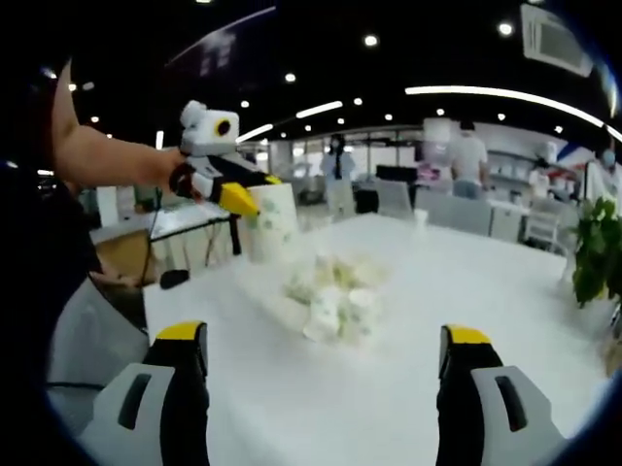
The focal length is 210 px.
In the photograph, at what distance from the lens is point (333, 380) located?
0.240 m

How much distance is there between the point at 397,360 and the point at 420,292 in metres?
0.216

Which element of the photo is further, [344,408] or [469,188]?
[469,188]

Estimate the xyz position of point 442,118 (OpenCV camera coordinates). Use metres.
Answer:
(2.894, -2.801, 3.724)

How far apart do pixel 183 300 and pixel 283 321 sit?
269 millimetres

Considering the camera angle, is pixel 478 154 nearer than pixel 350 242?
No

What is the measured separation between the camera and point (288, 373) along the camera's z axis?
0.251 meters

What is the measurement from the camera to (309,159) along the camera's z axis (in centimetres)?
526.6

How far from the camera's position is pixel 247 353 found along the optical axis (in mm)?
282

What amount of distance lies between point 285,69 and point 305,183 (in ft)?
10.433

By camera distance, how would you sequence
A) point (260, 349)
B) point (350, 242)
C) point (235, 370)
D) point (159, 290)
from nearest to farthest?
point (235, 370)
point (260, 349)
point (159, 290)
point (350, 242)

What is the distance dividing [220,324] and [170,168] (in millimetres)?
297

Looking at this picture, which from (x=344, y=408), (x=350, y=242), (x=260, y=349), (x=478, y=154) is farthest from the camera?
(x=478, y=154)

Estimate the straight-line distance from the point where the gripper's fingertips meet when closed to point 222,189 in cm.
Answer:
17.2

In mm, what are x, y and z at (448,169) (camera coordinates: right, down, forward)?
(1877, -985, 2525)

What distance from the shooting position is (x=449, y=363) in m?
0.065

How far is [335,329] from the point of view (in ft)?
0.983

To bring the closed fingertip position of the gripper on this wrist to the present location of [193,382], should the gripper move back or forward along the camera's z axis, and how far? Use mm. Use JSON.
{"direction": "back", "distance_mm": 74}

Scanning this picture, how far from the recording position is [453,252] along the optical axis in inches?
25.26

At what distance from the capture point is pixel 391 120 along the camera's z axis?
452.8cm

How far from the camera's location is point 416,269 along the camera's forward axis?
1.794 feet

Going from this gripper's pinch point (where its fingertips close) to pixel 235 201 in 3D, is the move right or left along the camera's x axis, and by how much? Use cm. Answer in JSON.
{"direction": "left", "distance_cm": 10.0}

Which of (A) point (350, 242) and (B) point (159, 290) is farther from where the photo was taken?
(A) point (350, 242)

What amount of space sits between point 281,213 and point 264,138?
5.711 m

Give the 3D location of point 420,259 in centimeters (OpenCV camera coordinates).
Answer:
(31.7, 7.7, 60.7)

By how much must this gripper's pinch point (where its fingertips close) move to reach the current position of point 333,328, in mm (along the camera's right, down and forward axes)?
(8, 89, 170)

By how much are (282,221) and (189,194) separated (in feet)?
0.472
